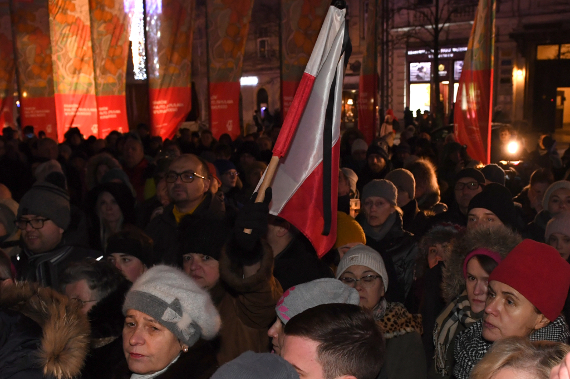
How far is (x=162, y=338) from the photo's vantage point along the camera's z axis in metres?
2.59

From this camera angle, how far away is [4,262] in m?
3.46

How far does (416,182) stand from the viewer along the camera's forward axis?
6645 millimetres

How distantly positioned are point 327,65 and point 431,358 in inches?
81.0

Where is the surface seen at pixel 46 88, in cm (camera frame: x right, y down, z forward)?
(-579, -245, 1374)

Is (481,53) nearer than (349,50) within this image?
No

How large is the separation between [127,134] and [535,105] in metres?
27.3

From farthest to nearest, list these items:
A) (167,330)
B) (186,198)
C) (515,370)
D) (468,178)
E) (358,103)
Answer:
(358,103)
(468,178)
(186,198)
(167,330)
(515,370)

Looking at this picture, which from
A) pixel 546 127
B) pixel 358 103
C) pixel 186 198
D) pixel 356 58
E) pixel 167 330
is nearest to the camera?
pixel 167 330

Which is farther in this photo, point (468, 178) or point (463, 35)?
point (463, 35)

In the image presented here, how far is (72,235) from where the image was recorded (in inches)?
194

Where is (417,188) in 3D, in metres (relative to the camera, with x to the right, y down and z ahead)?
(1.56, -0.01, 6.65)

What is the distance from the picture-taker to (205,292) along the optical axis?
2.79 meters

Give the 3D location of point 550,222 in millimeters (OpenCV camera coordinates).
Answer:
(2050, 253, 4367)

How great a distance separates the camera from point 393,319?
3.18m

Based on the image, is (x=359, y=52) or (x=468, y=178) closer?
(x=468, y=178)

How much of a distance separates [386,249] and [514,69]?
2997 centimetres

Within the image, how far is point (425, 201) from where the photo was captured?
6633 mm

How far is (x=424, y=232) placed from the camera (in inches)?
209

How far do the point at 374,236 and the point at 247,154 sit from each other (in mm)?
3886

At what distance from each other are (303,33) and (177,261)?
25.3 feet

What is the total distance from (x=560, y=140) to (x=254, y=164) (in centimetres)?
2635

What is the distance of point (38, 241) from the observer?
170 inches
